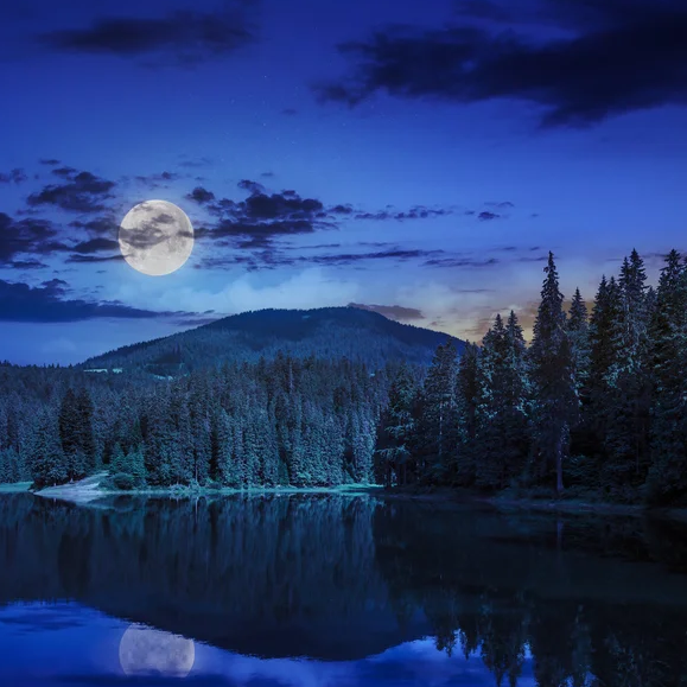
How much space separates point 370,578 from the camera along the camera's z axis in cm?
3791

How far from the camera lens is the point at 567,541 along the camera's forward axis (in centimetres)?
4802

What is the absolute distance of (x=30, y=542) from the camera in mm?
54550

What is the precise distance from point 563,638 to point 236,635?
10677 mm

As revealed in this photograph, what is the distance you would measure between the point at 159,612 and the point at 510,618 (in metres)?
13.2

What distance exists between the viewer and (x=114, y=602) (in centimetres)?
3289

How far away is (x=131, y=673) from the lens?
22.5m

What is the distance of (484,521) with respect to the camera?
62.0m

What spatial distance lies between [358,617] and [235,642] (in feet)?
18.4

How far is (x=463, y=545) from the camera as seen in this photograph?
47945 mm

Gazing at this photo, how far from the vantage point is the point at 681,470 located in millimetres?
56701

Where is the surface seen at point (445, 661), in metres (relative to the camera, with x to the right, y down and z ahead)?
(3.02, 9.42, 23.50)

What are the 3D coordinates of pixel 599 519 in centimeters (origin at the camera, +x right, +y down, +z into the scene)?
(1956, 1340, 6049)

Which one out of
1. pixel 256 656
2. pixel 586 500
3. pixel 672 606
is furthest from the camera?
pixel 586 500

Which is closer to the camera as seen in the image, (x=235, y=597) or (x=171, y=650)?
(x=171, y=650)

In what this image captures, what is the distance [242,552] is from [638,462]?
116 feet

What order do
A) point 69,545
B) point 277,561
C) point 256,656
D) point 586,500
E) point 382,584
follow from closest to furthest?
1. point 256,656
2. point 382,584
3. point 277,561
4. point 69,545
5. point 586,500

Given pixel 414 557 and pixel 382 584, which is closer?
pixel 382 584

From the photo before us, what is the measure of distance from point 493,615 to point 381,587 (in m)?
7.57

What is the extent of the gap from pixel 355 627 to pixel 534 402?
176 ft

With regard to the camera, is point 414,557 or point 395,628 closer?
point 395,628

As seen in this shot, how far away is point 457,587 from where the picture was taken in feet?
112

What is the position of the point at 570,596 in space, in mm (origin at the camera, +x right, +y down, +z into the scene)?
(9133, 10185, 31942)
